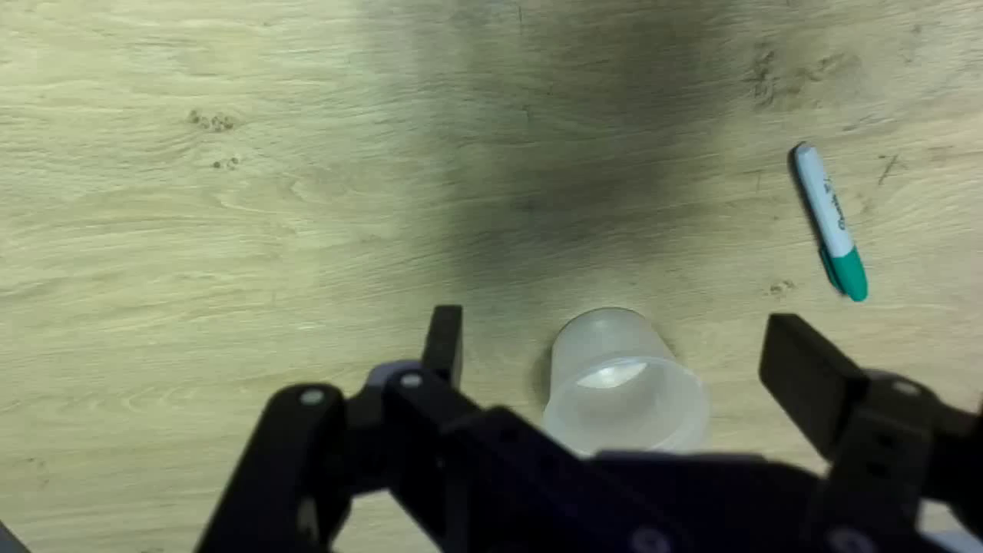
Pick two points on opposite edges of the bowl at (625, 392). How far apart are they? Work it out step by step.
Actual size ≈ 10.0 cm
Edges: (549, 380), (701, 380)
Size in the image = 701 − 549 = 152 px
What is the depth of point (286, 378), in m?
0.442
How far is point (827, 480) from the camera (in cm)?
7.8
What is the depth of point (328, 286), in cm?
39.8
